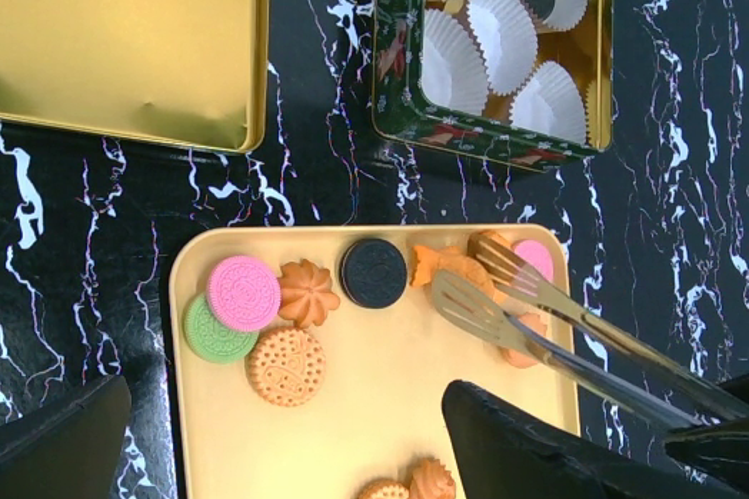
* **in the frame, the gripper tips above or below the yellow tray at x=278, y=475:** above
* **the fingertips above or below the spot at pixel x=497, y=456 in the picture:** above
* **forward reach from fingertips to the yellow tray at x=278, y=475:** 6.6 cm
